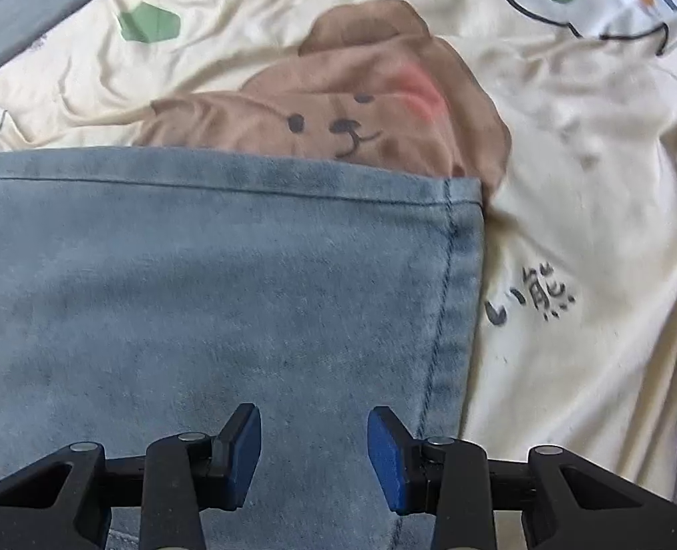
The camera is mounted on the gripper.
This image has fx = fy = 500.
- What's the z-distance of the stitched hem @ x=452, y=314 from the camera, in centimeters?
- Roughly 21.7 centimeters.
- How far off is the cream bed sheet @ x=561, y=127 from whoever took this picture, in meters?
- Roughly 0.239 meters.
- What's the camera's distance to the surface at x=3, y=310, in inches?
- Roughly 10.5 inches.
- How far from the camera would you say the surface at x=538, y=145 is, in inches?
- Roughly 9.3 inches.
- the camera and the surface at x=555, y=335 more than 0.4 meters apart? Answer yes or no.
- No.
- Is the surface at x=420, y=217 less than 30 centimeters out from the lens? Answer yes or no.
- Yes.
